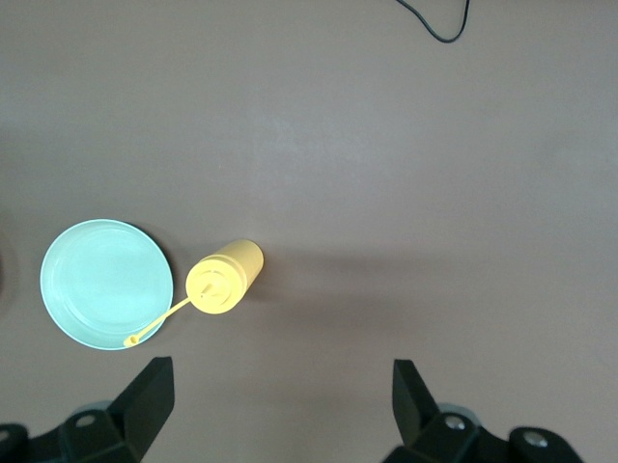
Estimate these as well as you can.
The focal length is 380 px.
**Question:** Could you estimate how far the spot at pixel <412, 319> is from the camera?
**Answer:** 571 mm

**Question:** How much is the distance from the spot at pixel <351, 306> to the spot at pixel <412, 319>?
**Answer:** 96 mm

**Question:** Determine whether the spot at pixel <351, 306> or the spot at pixel <421, 422> is closer to the camera.
**Answer:** The spot at pixel <421, 422>

**Question:** the depth at the spot at pixel <200, 155>?
**Answer:** 551 mm

